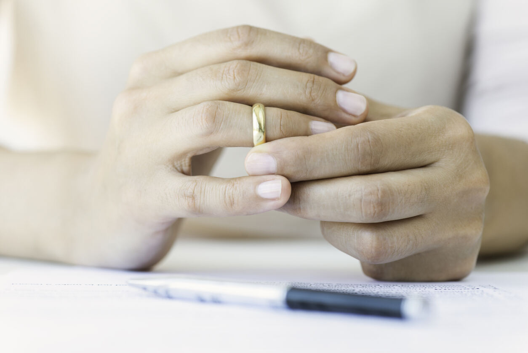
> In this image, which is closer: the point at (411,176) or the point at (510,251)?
The point at (411,176).
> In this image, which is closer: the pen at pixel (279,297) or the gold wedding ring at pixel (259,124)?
The pen.
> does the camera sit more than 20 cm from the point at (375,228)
Yes.
